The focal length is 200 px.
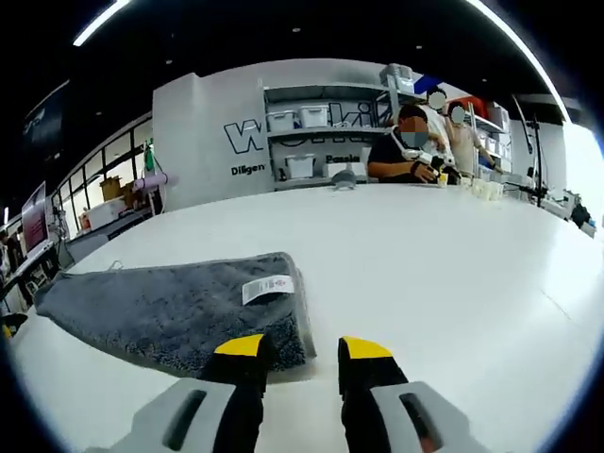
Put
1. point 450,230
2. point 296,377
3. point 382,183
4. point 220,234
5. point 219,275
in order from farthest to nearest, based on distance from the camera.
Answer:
point 382,183 → point 220,234 → point 450,230 → point 219,275 → point 296,377

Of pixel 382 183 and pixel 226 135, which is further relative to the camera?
pixel 226 135

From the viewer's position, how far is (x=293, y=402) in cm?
9.5

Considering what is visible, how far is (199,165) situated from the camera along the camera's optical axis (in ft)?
7.450

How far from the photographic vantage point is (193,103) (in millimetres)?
1899

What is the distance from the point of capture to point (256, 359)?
3.14 inches

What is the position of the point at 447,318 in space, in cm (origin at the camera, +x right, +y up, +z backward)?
(13.1, -6.8, -13.5)

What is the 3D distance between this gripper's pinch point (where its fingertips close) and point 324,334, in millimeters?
29

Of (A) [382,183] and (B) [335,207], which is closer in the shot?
(B) [335,207]

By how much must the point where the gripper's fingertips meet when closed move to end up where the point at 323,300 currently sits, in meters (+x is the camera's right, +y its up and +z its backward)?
(0.009, -0.001, -0.063)

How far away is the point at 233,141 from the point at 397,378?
2.802m

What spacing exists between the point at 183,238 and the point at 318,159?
93.23 inches

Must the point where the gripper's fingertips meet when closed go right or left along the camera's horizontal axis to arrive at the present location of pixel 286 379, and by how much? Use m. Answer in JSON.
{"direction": "left", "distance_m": 0.022}

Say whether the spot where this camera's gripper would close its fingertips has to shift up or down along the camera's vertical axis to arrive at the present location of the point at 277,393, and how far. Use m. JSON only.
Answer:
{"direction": "down", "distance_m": 0.042}

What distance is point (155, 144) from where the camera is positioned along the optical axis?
193.7cm

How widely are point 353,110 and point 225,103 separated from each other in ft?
5.793

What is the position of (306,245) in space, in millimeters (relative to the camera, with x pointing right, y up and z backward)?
(5, -4, -319)

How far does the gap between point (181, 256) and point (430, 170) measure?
44.35 inches

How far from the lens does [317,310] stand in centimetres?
17.7

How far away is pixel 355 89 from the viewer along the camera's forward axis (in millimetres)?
1740

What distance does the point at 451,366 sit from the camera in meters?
0.092

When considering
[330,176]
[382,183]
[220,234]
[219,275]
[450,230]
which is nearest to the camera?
[219,275]

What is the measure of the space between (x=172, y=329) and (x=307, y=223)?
343 mm

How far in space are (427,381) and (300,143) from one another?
268.5cm

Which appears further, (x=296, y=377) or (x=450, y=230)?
(x=450, y=230)

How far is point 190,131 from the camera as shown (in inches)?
80.99

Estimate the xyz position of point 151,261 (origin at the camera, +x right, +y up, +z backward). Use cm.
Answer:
(-31.1, -3.8, -32.2)
